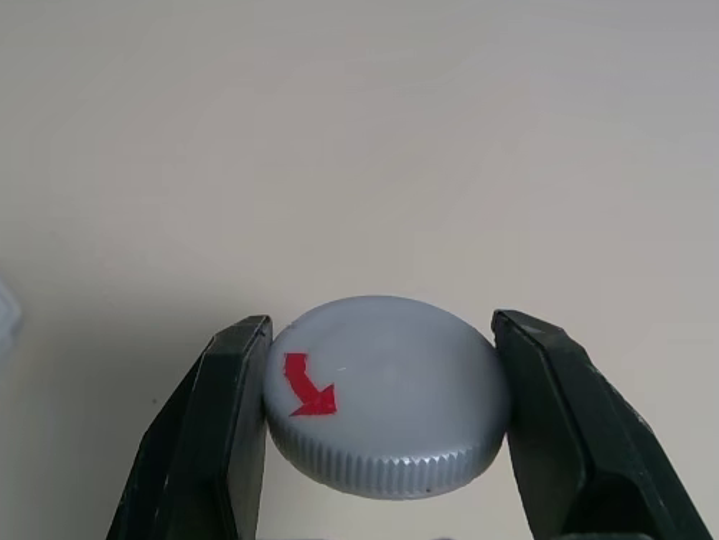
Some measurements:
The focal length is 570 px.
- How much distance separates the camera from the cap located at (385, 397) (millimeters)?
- It's about 105 millimeters away.
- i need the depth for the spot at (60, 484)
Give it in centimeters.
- Its depth is about 16.4 centimeters.
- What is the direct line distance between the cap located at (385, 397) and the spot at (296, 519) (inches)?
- Close to 3.4 inches.
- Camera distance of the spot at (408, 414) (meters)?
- The spot at (408, 414) sits about 0.102 meters away.
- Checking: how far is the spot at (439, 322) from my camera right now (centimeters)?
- About 12.4 centimeters from the camera.
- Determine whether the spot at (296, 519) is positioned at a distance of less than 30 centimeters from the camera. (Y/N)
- Y
